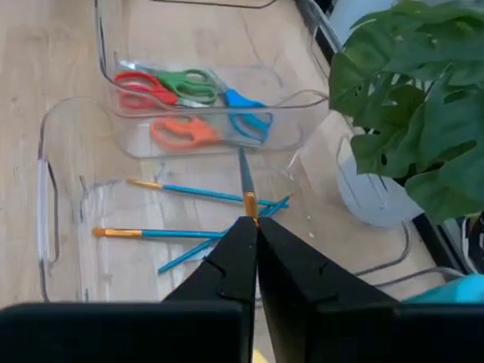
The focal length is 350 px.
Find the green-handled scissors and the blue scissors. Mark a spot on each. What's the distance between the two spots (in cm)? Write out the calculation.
Green-handled scissors: at (188, 82), depth: about 43.7 cm
Blue scissors: at (251, 124), depth: about 42.4 cm
Gap across the image: about 9.4 cm
Depth gap = 43.7 - 42.4 = 1.3 cm
Straight-line distance = sqrt(gap across the image^2 + depth gap^2) = sqrt(9.4^2 + 1.3^2) = 9.5 cm
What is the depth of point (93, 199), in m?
0.333
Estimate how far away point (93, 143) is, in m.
0.367
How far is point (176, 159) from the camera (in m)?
0.379
